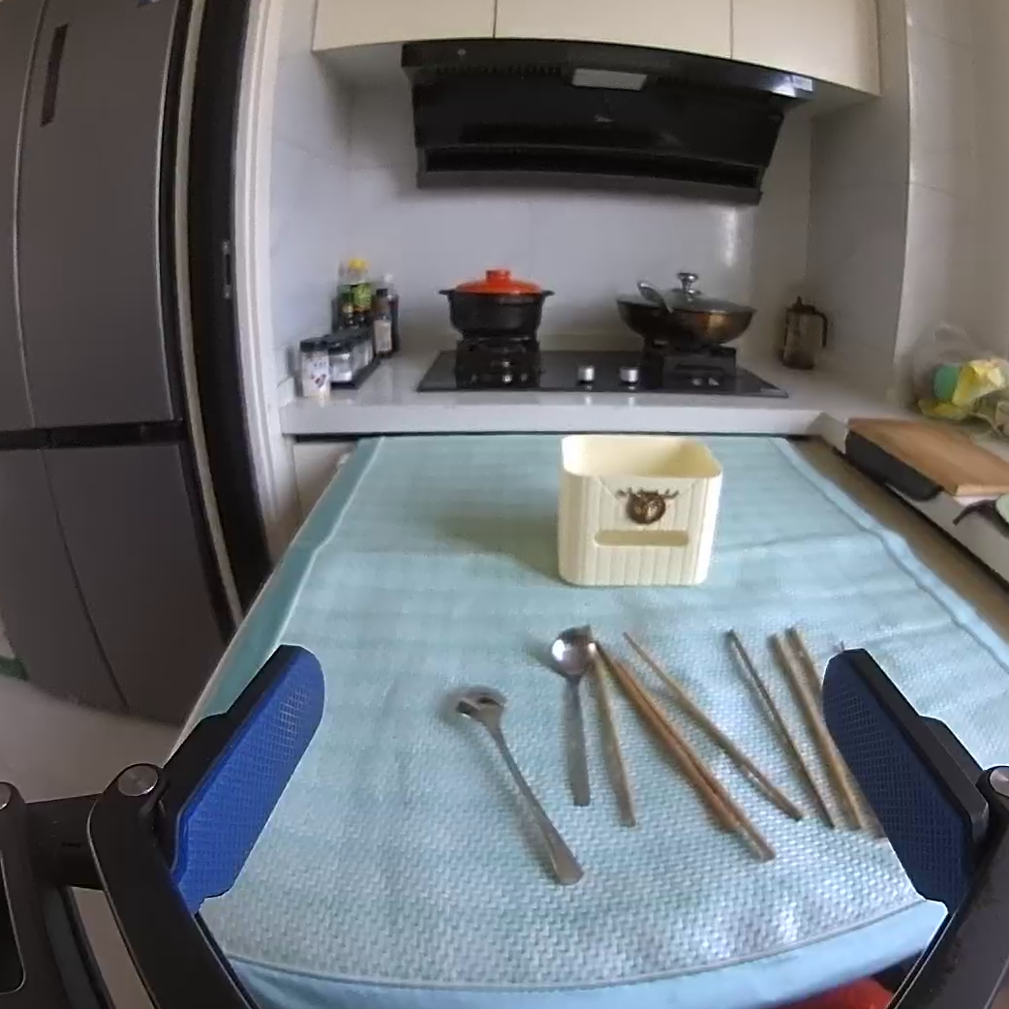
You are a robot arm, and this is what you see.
The displacement taking the pale blue woven cloth near <393, 897> to the metal spoon near <479, 704>, expressed in the camera's left/right, up/down and forward/back, is 0.033 meters right, 0.069 meters up and 0.168 meters forward.
In terms of distance from the viewer, the pale blue woven cloth near <393, 897> is, compared with the red-lidded pot near <496, 302>, closer.
The way the red-lidded pot near <496, 302> must go, vertically in the frame, to land at the pale blue woven cloth near <393, 897> is down.
